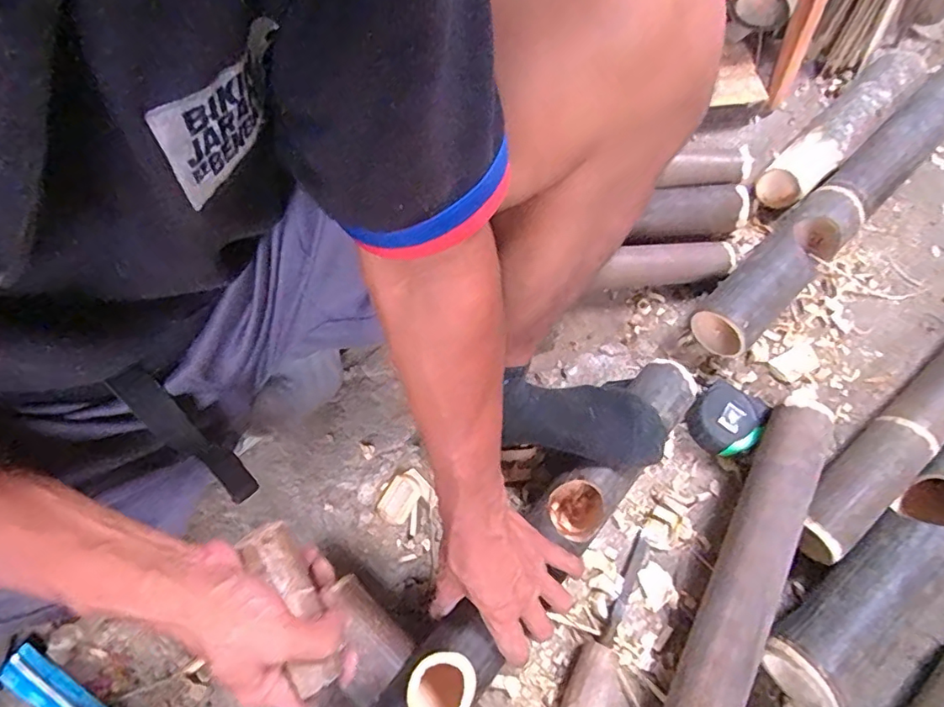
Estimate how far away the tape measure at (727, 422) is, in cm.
62.5
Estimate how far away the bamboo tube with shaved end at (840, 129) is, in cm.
76.8
